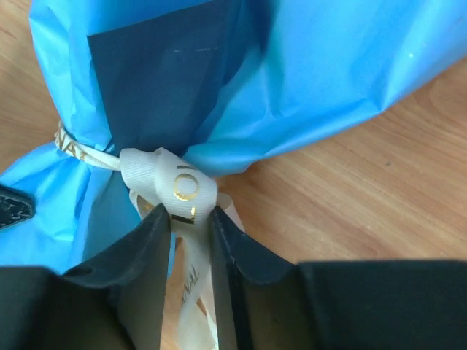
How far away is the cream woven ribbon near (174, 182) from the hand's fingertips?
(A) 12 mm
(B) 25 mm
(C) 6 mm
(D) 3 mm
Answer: B
